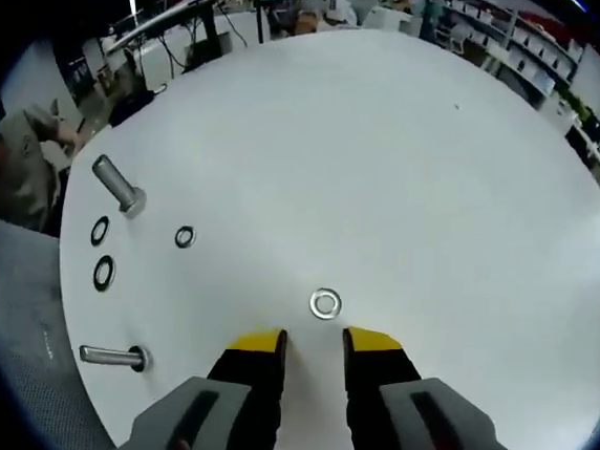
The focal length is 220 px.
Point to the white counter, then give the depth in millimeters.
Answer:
[394,148], 208 millimeters

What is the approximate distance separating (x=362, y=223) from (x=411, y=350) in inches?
3.95

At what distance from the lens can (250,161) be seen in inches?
7.99

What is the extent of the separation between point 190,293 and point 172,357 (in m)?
0.051

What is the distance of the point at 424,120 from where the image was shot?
0.241 meters

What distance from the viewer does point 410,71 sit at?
34.3cm

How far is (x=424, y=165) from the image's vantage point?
196mm

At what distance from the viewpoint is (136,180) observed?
20.5 centimetres

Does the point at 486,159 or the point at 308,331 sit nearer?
the point at 308,331

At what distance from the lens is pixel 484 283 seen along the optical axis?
5.20 inches

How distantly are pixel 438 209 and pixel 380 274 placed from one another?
8.7 cm

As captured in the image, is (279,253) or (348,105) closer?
(279,253)

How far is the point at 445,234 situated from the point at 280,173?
15.2cm

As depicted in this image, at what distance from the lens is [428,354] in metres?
0.112

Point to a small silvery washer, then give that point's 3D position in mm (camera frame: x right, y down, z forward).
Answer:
(325,304), at (16, 51, 136)

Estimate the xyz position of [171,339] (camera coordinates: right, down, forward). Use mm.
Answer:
(-93, 81, 124)

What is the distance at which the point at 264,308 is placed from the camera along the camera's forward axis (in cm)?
13.6

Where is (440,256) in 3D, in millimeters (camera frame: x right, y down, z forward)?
(109, 24, 148)

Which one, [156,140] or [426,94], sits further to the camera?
[426,94]
